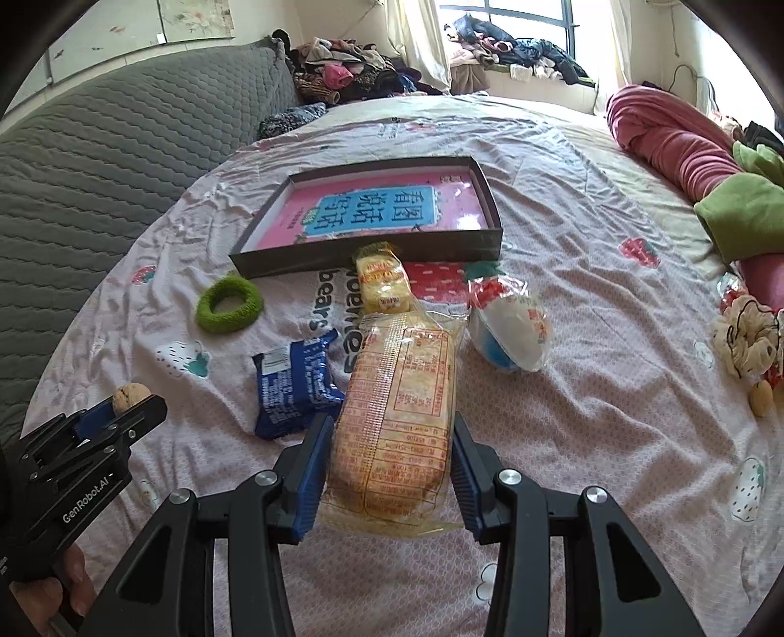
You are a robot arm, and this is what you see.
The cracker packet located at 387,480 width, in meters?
0.039 meters.
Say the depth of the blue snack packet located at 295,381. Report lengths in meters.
0.180 meters.
